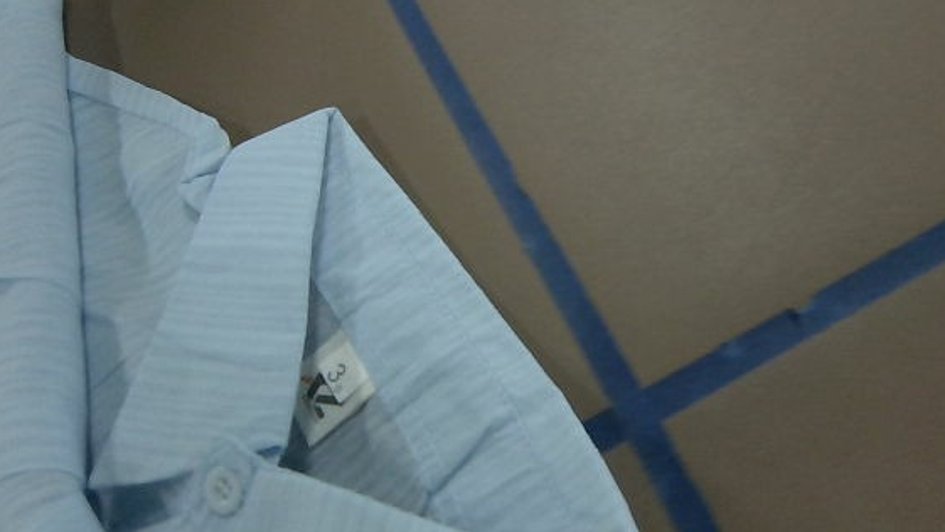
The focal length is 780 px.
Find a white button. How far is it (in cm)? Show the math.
Pixel: (221, 482)
Edges: (224, 467), (224, 514)
Size in the image = 514 - 467 = 47 px
Physical size ≈ 1.2 cm
Depth = focal length * physical size / size in the image = 780 * 1.2 / 47 = 19.9 cm
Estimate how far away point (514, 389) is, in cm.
20.6
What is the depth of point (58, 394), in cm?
23.4
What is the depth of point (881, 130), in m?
0.237
